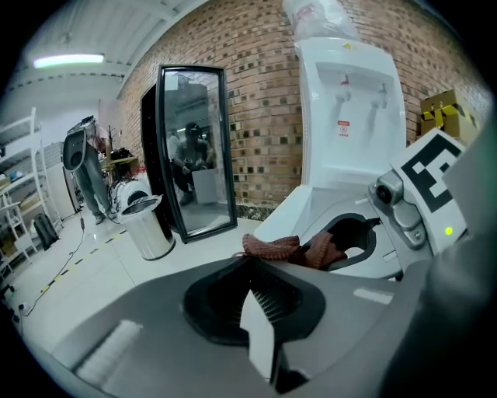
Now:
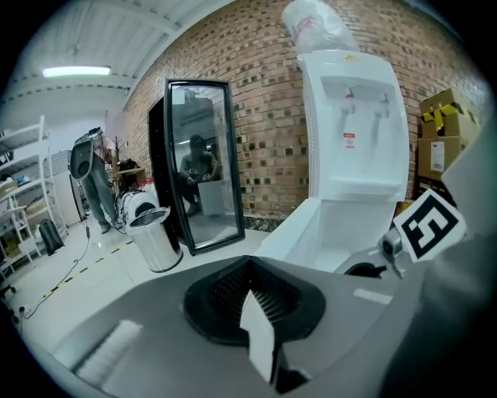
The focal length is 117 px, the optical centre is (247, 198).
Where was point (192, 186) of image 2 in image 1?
[187, 176]
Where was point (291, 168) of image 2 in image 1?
[285, 157]
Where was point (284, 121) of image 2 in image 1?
[280, 109]
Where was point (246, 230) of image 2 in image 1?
[238, 218]
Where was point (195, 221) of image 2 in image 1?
[188, 210]
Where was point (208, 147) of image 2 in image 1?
[204, 135]
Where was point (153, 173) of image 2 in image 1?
[145, 161]
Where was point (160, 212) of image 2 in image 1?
[152, 200]
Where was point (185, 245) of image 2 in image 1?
[177, 233]
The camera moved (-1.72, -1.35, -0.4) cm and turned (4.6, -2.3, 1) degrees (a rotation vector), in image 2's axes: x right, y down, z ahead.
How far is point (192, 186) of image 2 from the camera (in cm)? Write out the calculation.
Same point in image 1: (187, 176)
Lens distortion: too large to triangulate
Depth by eye: about 60.5 cm
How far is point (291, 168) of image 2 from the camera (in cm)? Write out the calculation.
Same point in image 1: (285, 157)
Lens distortion: small
With the camera's turn undone = (285, 157) rotated by (-4.6, 2.3, -1) degrees = (289, 166)
Shift in x = 289 - 291 = -2 px, too small to triangulate
Depth by eye: about 69.3 cm
